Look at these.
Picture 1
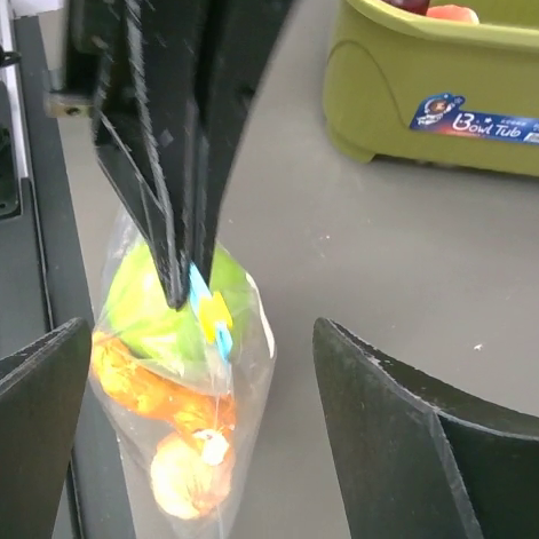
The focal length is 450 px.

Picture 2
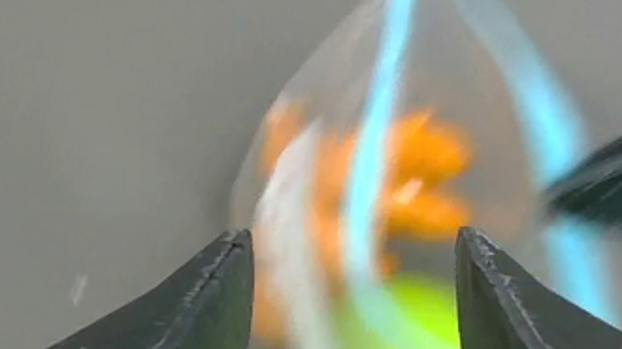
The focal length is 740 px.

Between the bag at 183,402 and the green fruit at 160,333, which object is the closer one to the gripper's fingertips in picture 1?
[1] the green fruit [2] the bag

1

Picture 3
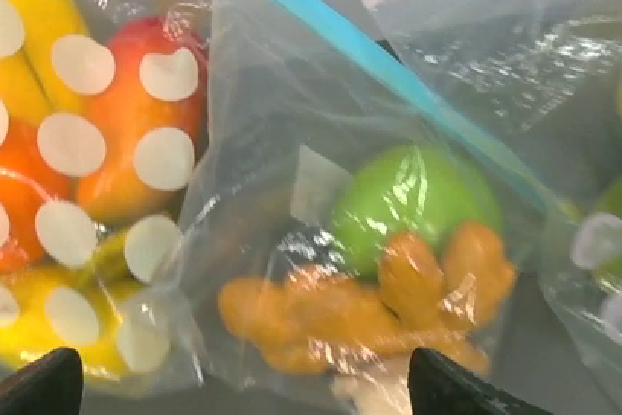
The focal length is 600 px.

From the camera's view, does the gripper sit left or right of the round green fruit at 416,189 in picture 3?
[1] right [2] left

2

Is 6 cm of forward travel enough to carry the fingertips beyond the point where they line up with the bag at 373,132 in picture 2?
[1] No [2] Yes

1

